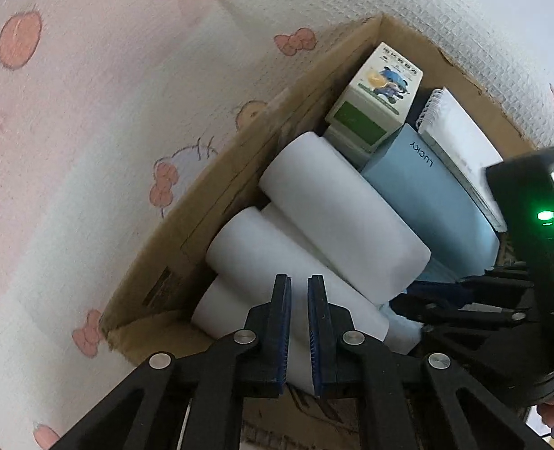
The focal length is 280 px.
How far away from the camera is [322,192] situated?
136 millimetres

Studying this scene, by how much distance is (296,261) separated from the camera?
0.141m

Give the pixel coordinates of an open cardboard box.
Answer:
[238,165]

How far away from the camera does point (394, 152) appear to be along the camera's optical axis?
165 millimetres

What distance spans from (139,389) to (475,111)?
0.294 meters

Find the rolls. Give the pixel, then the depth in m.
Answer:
(341, 220), 0.136 m

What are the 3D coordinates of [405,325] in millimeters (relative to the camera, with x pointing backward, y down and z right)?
(-148, 63, 76)

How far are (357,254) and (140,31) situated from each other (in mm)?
382

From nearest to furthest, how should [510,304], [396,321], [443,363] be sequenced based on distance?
1. [443,363]
2. [510,304]
3. [396,321]

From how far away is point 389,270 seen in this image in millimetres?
135

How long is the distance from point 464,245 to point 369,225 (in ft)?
0.307

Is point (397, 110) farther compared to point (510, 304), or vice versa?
point (397, 110)

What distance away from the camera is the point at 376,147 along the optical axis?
0.611ft

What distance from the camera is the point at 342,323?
9.3cm

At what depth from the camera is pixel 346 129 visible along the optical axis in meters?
0.190

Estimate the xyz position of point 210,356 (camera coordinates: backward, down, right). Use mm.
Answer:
(-76, 40, -21)

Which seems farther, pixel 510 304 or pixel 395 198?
pixel 395 198

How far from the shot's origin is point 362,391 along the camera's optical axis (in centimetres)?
6.1

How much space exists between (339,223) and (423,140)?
100mm
